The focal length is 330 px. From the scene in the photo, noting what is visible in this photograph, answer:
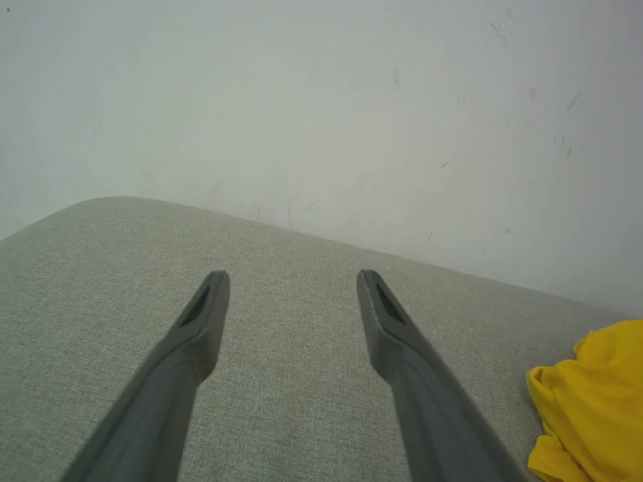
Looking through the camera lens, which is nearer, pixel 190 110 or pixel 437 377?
pixel 437 377

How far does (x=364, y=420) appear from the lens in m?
0.225

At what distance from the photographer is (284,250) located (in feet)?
1.344

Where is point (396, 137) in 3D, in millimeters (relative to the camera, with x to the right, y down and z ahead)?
(123, -169, 542)

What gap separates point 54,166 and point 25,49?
8.25 inches

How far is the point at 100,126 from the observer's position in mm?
569

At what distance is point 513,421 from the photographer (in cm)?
25.1

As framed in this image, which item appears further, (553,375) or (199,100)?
(199,100)

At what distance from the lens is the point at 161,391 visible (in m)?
0.063

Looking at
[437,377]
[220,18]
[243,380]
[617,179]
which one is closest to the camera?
[437,377]

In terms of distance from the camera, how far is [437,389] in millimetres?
65

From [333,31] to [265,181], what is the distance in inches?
10.39

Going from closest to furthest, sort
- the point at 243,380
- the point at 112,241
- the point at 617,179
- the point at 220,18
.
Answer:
the point at 243,380 → the point at 112,241 → the point at 220,18 → the point at 617,179

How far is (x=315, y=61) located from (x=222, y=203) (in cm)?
30.0

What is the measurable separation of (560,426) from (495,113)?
1.453 ft

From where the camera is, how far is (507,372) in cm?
29.6

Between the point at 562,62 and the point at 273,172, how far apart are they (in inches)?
18.55

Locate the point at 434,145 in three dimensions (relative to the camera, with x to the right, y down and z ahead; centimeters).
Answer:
(18.3, -15.5, 54.3)

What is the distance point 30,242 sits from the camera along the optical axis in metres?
0.329

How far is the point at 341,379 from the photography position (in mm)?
248

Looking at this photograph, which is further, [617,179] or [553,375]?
[617,179]

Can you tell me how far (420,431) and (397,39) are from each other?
53.9 centimetres

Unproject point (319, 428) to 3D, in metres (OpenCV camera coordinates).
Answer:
(-0.002, 0.120, 0.213)
